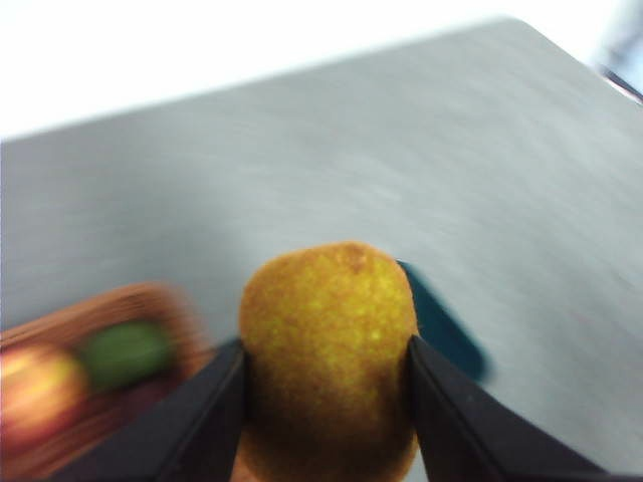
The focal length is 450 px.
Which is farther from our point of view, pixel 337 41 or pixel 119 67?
pixel 337 41

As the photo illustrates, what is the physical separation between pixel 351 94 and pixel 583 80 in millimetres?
465

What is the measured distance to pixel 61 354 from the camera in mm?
369

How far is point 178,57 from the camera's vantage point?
1.962ft

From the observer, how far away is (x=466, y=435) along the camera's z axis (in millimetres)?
79

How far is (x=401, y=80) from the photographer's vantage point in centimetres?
75.9

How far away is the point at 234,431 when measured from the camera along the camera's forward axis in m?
0.105

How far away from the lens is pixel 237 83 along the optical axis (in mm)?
687

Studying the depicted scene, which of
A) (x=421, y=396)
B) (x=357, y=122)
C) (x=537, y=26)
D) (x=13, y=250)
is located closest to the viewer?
(x=421, y=396)

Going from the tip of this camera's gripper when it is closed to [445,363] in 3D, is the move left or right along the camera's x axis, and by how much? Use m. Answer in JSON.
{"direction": "right", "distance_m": 0.026}

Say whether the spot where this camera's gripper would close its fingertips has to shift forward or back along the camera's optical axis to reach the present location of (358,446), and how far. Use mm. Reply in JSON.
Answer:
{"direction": "back", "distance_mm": 21}

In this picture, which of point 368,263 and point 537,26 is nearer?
point 368,263

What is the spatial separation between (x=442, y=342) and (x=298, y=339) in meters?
0.418

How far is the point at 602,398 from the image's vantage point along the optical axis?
1.605ft

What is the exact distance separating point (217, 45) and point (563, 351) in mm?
577

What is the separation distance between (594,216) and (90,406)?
657 millimetres

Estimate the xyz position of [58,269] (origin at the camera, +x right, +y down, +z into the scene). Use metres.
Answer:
(-0.279, 0.029, 0.473)

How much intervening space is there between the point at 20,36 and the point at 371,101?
456 millimetres

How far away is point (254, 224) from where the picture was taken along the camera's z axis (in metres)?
0.547

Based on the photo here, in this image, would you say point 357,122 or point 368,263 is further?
point 357,122

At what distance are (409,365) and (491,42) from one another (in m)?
0.915

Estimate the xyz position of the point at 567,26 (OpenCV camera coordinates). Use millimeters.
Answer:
(528, -478, 1016)

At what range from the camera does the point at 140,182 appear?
55.7 cm

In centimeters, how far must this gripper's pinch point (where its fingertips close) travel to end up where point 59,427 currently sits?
34.6

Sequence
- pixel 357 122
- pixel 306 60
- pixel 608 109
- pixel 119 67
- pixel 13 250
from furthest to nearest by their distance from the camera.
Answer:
1. pixel 608 109
2. pixel 306 60
3. pixel 357 122
4. pixel 119 67
5. pixel 13 250

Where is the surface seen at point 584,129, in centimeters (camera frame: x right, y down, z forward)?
(42.5, -18.8, 76.4)

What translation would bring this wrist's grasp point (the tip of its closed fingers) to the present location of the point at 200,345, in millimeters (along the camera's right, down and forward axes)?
(-110, 59, 266)
